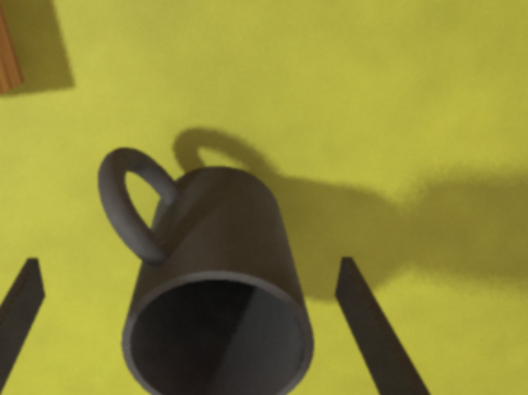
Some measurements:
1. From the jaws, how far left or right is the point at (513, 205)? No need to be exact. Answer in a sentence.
The off-center distance of the point at (513, 205) from the gripper centerline is 6 in right.
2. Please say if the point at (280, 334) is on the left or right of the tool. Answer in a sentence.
Measured against the claw, the point at (280, 334) lies right.
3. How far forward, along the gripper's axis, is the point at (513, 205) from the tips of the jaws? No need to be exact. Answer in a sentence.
The point at (513, 205) lies ahead of the gripper tips, along the gripper axis, by 3 in.
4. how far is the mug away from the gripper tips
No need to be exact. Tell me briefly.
Distance from the fingertips to the mug: 3 in.
